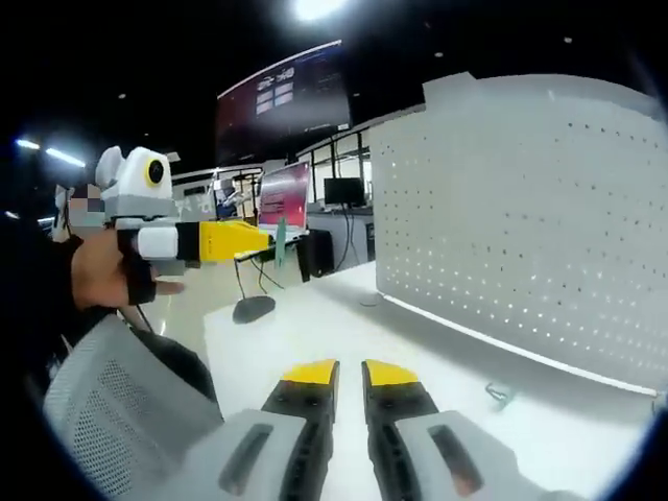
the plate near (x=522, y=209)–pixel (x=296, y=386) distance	31 cm
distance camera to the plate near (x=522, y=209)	22 cm
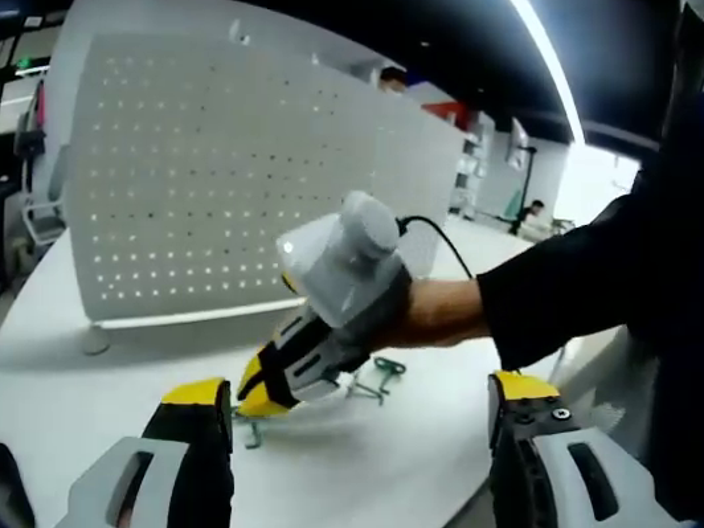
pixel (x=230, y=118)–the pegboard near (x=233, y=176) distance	7 cm
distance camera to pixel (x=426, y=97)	366 cm
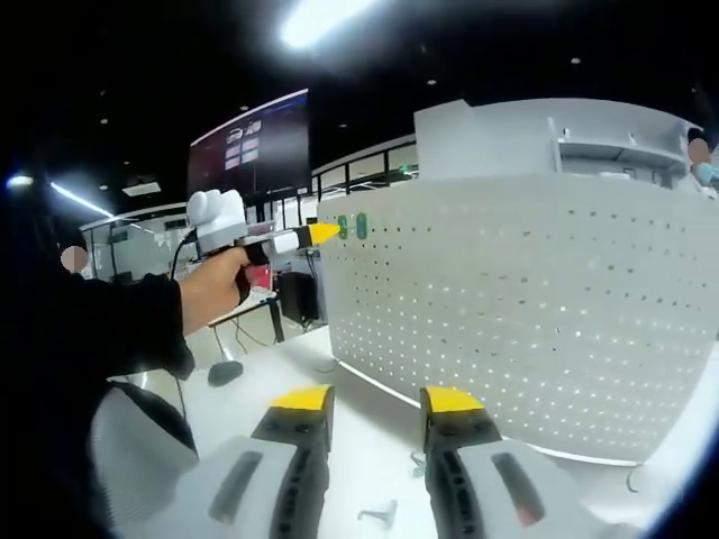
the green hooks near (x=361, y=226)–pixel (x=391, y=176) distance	403 cm
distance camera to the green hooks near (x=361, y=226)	39 cm
